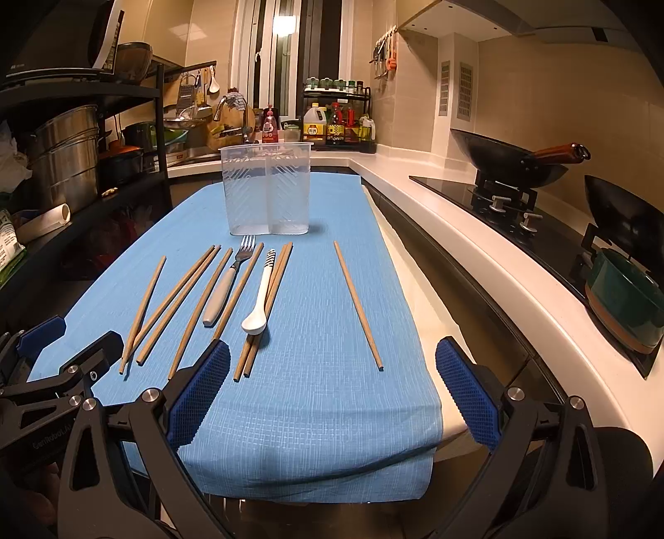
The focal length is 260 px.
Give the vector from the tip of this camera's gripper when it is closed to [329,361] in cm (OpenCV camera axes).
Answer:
(-0.3, 4.0, 7.8)

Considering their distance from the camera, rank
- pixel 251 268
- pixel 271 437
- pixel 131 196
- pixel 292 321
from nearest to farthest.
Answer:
pixel 271 437, pixel 292 321, pixel 251 268, pixel 131 196

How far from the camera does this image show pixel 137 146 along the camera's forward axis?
2.591 ft

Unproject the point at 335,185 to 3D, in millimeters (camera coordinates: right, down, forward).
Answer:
(10, -248, 704)

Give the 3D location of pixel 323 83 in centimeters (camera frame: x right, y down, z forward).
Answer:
(-4.9, -106.1, 115.5)

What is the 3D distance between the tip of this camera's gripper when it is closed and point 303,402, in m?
0.077

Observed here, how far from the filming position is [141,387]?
0.520 ft

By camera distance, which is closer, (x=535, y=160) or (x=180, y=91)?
(x=535, y=160)

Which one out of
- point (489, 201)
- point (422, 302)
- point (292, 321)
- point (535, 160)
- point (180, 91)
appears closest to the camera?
point (292, 321)

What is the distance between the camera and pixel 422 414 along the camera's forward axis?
6.32 inches

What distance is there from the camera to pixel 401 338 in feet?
0.760

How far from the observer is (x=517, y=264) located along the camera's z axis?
25.8 centimetres

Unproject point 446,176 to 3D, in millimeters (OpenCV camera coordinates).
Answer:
(422, -352, 822)

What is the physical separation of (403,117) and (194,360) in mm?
1237

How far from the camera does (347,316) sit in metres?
0.256

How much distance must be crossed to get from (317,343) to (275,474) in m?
0.122

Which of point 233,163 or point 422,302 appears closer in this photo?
point 422,302

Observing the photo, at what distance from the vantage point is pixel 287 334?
234 millimetres

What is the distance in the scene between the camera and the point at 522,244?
0.996 ft

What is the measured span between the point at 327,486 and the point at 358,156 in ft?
4.001

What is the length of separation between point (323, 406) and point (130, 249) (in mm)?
448

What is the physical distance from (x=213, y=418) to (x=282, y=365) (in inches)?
2.97

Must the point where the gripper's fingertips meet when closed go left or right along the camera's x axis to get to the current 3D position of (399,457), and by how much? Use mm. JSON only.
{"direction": "right", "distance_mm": 47}

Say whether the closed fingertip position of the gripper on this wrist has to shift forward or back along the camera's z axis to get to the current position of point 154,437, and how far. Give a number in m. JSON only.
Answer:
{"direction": "back", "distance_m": 0.084}

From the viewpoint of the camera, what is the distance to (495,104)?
0.737 metres

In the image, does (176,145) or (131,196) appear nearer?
(131,196)

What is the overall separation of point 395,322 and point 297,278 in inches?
5.19
